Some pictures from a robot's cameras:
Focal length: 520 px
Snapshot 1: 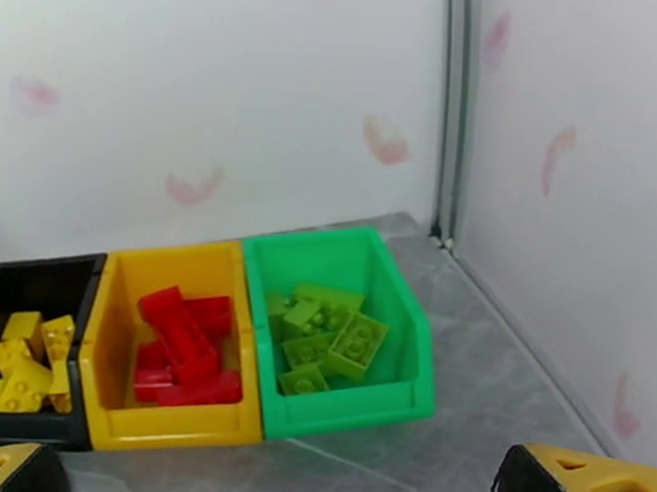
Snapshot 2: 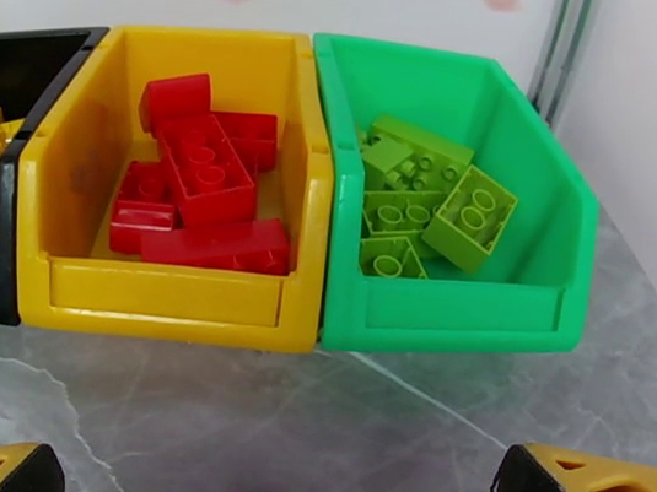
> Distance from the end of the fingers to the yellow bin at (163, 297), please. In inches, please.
4.4 in
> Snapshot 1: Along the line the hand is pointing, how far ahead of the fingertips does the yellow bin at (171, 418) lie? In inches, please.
6.9 in
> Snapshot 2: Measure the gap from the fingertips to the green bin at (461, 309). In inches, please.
5.1 in
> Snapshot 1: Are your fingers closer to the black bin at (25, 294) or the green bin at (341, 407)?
the green bin
